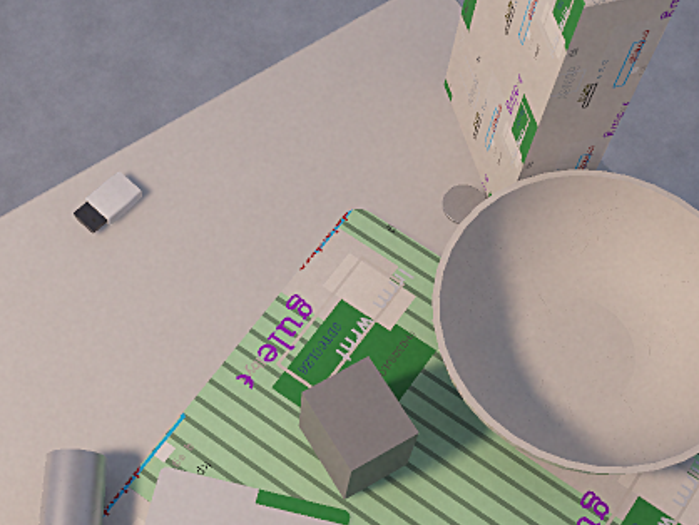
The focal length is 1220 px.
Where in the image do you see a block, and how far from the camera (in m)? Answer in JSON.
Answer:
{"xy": [357, 427], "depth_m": 0.500}

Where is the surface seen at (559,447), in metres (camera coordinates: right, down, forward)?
(0.091, 0.081, 0.531)

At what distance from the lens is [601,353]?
56.6cm

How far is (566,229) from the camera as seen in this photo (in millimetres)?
576

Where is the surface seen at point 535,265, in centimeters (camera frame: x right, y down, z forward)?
(8.7, 0.1, 57.8)

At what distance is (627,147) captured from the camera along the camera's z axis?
5.338 feet

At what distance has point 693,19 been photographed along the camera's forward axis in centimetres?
172.8

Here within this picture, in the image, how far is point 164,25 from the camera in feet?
5.468

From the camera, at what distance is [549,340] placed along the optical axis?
56.7 cm

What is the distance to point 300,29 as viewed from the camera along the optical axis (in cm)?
167.9

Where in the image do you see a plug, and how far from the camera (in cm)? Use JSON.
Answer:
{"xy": [107, 203], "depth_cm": 58.1}

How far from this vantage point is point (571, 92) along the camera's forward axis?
1.643ft

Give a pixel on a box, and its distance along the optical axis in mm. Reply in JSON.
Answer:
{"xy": [557, 5], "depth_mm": 470}
